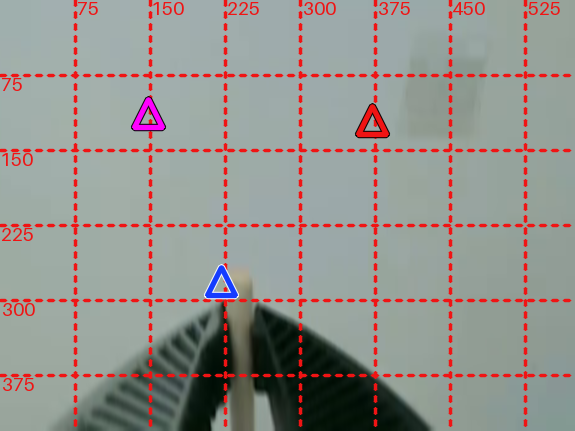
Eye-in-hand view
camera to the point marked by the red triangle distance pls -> The scene depth at the point marked by the red triangle is 39 centimetres.
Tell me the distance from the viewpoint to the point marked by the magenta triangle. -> The camera is separated from the point marked by the magenta triangle by 37 centimetres.
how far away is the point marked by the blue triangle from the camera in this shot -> The camera is separated from the point marked by the blue triangle by 41 centimetres.
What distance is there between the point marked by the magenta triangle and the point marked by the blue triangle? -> The direct distance between the point marked by the magenta triangle and the point marked by the blue triangle works out to 13 centimetres.
